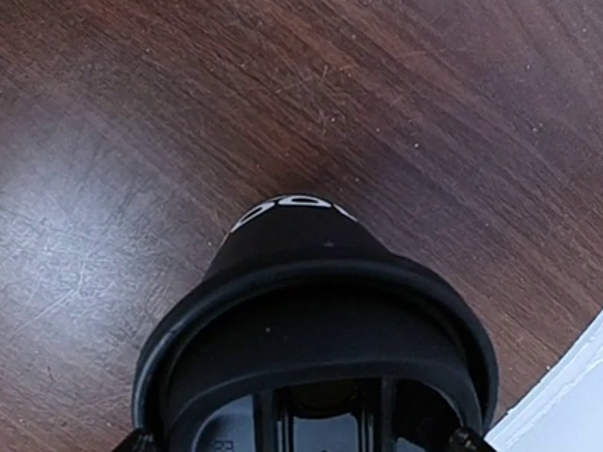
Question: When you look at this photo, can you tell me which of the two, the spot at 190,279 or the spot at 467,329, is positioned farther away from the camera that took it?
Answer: the spot at 190,279

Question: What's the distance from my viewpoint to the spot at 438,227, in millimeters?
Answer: Depth: 210 millimeters.

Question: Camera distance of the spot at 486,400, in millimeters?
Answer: Somewhere near 102 millimeters.

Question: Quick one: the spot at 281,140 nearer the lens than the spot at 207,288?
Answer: no

